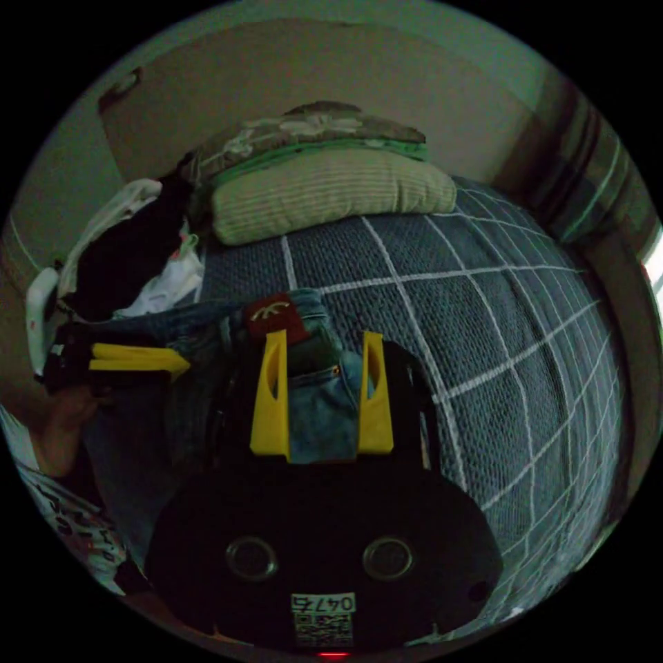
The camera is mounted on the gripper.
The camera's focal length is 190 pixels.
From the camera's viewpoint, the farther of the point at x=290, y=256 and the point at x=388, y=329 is the point at x=290, y=256.
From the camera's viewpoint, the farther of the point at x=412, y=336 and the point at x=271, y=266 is the point at x=271, y=266.
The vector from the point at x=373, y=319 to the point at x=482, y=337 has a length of 22 centimetres.
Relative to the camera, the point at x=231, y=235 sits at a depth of 33 centimetres.
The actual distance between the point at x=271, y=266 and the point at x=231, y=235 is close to 11 centimetres.
